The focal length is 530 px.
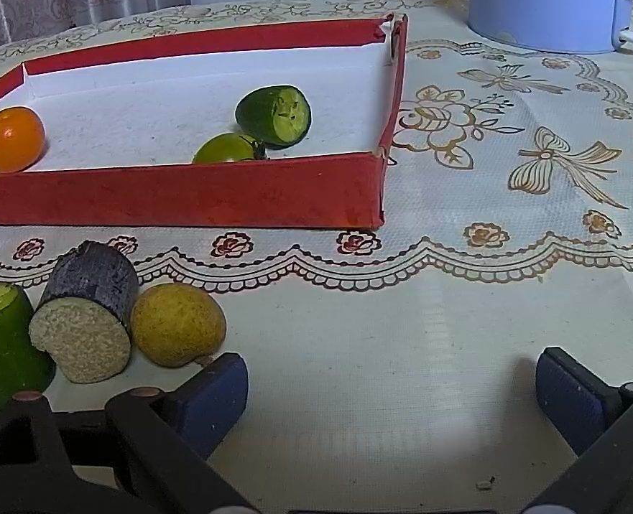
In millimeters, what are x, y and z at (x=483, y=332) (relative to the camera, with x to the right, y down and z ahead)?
(53, 25, 167)

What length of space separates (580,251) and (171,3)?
4.387 feet

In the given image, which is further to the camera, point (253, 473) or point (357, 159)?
point (357, 159)

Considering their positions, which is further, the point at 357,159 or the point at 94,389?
the point at 357,159

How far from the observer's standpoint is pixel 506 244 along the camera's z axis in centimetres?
20.1

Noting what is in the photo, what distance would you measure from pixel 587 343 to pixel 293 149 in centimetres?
17.3

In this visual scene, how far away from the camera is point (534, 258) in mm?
192

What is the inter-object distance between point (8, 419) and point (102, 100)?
32.9cm

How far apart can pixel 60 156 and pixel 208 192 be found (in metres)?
0.15

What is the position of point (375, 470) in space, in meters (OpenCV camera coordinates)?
(0.014, 0.056, 0.133)

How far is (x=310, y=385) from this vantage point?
0.16m

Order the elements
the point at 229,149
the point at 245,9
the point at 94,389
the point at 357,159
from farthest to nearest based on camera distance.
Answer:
the point at 245,9 > the point at 229,149 > the point at 357,159 > the point at 94,389

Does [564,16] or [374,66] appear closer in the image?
[374,66]

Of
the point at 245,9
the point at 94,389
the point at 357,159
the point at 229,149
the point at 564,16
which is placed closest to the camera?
the point at 94,389

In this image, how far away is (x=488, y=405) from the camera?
0.14m

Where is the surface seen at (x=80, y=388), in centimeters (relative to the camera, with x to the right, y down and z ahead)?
(-8.0, 4.4, 16.4)

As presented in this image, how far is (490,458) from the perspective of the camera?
131 mm

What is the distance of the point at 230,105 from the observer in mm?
320

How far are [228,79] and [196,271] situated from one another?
19.2 centimetres

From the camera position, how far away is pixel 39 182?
22.0 cm

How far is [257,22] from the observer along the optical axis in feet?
1.64

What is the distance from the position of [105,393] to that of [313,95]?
0.723 feet

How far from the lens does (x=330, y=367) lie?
164 millimetres
